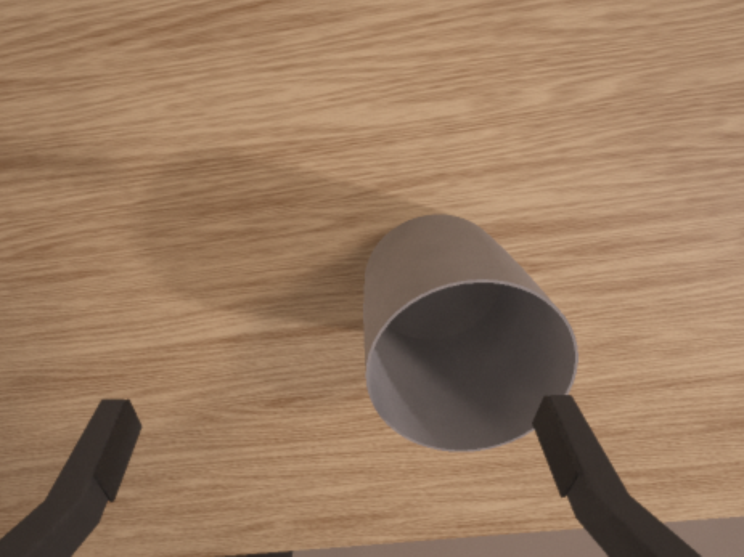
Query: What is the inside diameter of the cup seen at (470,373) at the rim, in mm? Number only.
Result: 75
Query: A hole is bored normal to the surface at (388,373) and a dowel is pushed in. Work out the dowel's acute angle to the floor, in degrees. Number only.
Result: 1
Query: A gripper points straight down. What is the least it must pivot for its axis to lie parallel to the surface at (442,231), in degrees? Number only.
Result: 2
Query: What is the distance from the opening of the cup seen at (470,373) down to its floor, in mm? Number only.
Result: 77
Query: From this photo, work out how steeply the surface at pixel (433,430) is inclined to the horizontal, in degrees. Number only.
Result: 90
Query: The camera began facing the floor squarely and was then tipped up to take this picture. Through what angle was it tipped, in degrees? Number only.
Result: 25
